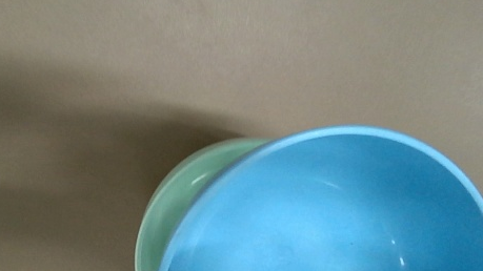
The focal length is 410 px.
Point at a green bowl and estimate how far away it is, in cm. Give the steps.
Pixel: (182, 193)
Edges: (135, 254), (234, 138)
Size in the image = √((234 − 135)² + (254 − 138)²) = 153 px
Physical size ≈ 8.0 cm
Distance from the camera = focal length × physical size / size in the image = 410 × 8.0 / 153 = 21.4 cm
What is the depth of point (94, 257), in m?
0.28
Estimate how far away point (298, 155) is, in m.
0.17
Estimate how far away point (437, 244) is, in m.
0.17
